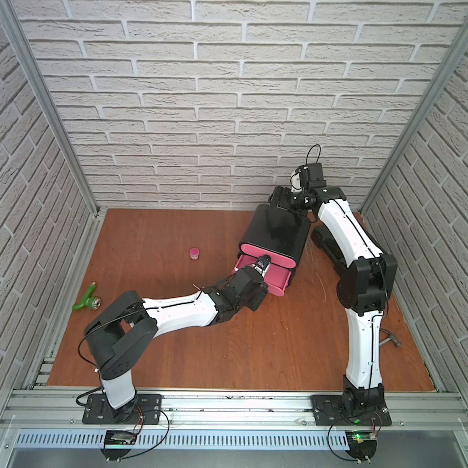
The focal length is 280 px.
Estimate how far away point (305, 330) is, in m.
0.90
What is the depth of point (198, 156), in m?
1.07
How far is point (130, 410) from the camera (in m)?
0.66
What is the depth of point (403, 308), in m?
1.00
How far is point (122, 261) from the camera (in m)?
1.06
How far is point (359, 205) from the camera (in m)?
1.25
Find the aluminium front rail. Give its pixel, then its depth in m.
(186, 412), 0.767 m
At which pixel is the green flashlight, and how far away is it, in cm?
(87, 299), 93.0 cm
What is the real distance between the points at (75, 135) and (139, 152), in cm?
22.1
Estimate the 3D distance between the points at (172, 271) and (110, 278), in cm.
22.3
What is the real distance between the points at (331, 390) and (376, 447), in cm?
15.2
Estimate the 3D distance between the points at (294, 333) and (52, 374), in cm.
73.2
